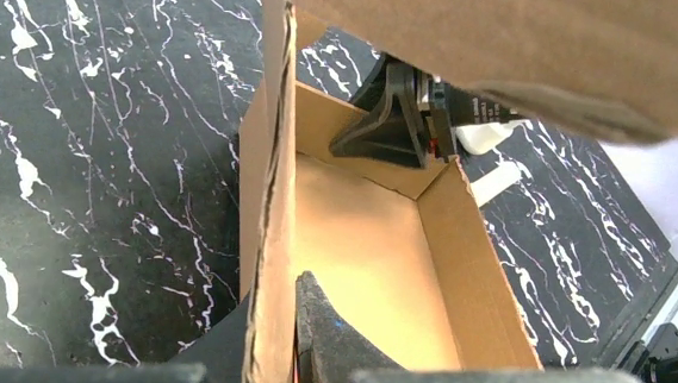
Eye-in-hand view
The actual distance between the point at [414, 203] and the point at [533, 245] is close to 19 cm.
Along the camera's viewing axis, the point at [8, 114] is 32 cm out.
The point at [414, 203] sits 45 cm from the camera.
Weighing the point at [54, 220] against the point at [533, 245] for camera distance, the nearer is the point at [54, 220].
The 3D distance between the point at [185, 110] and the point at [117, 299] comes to 16 cm.
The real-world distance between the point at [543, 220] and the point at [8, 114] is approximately 53 cm.
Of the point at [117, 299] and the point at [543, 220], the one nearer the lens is the point at [117, 299].
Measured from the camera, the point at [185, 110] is 40 cm away.
